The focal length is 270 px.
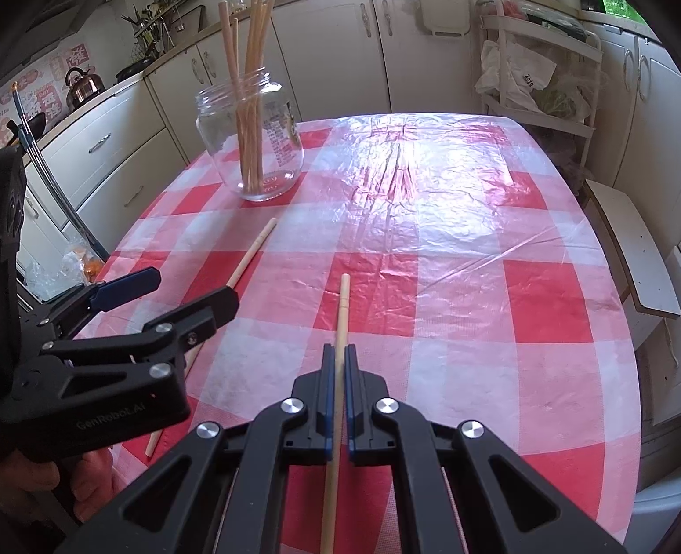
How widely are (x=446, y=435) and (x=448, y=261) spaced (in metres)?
0.112

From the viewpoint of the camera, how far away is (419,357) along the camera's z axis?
0.124 metres

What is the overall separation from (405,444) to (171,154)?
157.0cm

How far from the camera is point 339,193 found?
0.222m

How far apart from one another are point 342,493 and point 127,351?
103 mm

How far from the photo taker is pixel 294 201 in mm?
229

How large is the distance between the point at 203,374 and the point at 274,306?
0.202ft

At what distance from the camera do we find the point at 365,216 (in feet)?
0.646

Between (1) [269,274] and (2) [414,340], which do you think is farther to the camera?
(1) [269,274]

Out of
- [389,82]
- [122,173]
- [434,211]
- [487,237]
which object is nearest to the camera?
[487,237]

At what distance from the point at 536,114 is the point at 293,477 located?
894 millimetres

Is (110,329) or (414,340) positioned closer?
(414,340)

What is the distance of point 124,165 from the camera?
86.1 cm

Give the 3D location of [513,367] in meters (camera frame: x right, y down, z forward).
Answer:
(0.085, 0.043, 0.107)

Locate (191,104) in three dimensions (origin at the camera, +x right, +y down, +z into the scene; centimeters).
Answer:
(-70.4, -82.9, 95.3)

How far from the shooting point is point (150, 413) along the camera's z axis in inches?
2.34

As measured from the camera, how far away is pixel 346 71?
77.6 centimetres

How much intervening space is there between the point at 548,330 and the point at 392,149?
0.736 feet

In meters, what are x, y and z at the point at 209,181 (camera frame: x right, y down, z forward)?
(-0.166, -0.123, 0.302)

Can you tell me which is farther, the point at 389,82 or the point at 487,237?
the point at 389,82

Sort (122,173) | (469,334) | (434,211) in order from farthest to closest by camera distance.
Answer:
(122,173), (434,211), (469,334)

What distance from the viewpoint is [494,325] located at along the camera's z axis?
0.124 meters

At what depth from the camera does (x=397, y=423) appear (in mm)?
67
